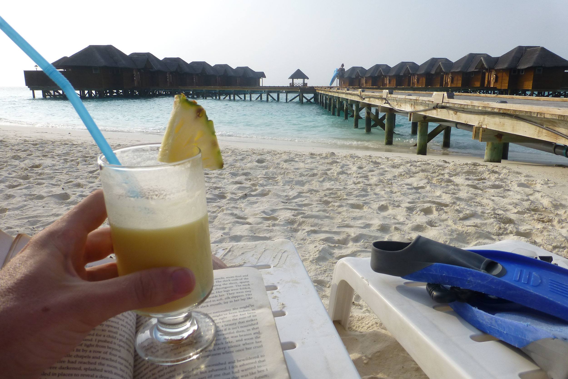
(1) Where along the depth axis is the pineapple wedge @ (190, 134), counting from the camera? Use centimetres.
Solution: Around 28.5 cm.
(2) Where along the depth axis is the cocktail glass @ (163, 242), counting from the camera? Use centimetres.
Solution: Around 28.3 cm.
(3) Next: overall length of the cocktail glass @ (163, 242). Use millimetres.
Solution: Approximately 144 mm.
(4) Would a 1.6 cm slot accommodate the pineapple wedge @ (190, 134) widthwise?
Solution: no
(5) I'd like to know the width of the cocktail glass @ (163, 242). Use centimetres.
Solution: Close to 6.1 cm.
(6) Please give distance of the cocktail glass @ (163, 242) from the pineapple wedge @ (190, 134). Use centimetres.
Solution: It comes to 7.2 cm.
